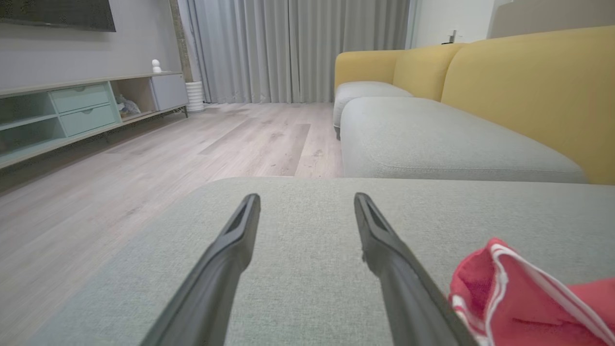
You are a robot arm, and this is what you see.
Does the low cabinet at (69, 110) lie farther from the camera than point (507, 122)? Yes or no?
yes

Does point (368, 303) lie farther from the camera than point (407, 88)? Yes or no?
no

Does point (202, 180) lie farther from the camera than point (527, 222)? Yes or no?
yes

